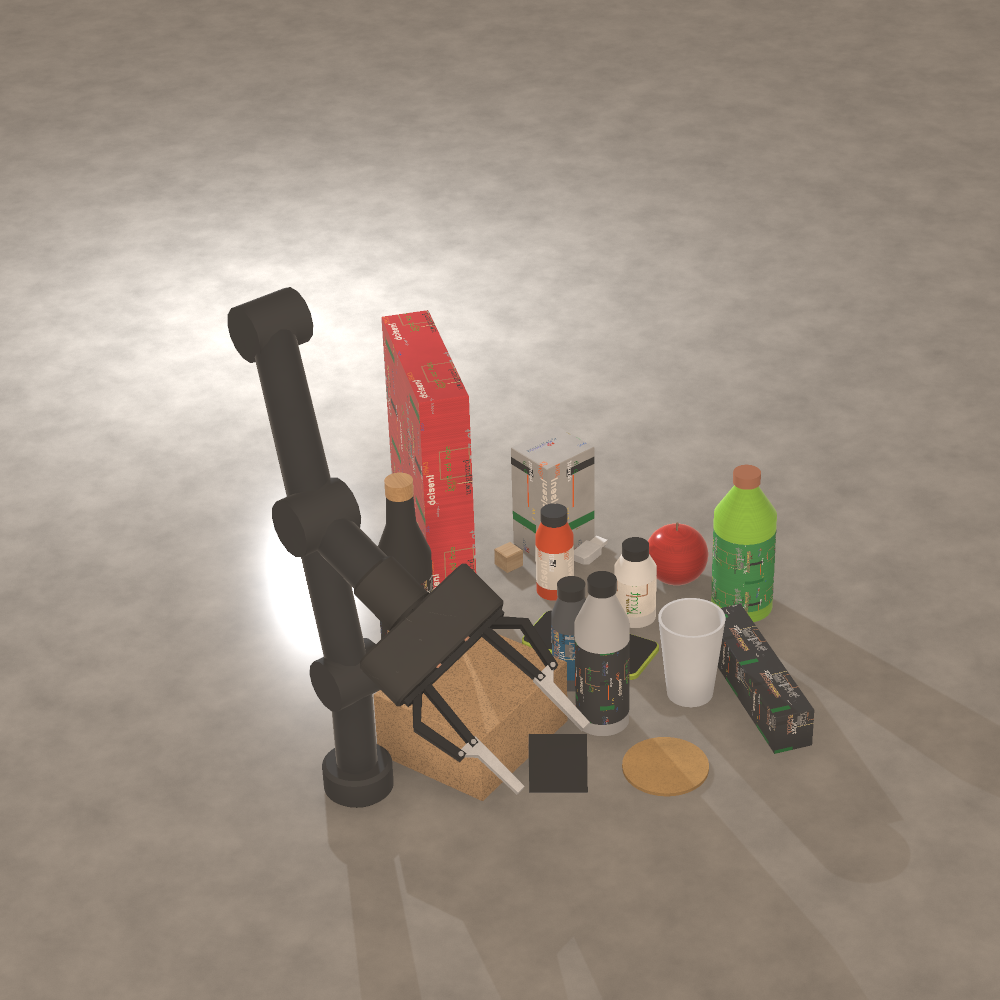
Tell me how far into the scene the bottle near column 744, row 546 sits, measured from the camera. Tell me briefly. The bottle near column 744, row 546 sits about 2.38 m away.
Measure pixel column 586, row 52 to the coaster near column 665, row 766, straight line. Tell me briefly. That's roughly 1.93 m.
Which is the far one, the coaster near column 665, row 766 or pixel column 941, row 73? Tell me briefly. That would be pixel column 941, row 73.
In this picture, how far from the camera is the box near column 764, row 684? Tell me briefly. 2.27 m from the camera.
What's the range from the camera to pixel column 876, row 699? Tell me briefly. Pixel column 876, row 699 sits about 2.32 m away.
